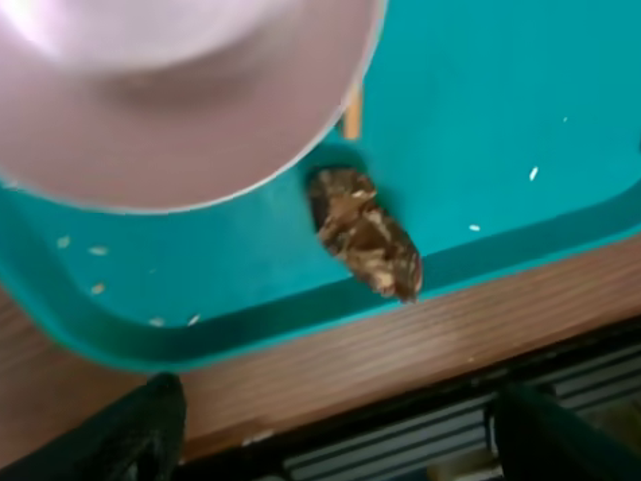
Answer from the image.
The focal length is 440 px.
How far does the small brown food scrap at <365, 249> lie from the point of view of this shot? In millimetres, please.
174 millimetres

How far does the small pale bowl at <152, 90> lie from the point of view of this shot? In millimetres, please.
146 millimetres

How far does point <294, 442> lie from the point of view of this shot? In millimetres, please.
277 millimetres

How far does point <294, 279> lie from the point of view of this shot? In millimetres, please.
209 millimetres

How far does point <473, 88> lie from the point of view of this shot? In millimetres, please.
167 millimetres

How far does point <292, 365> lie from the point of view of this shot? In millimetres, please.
247 millimetres

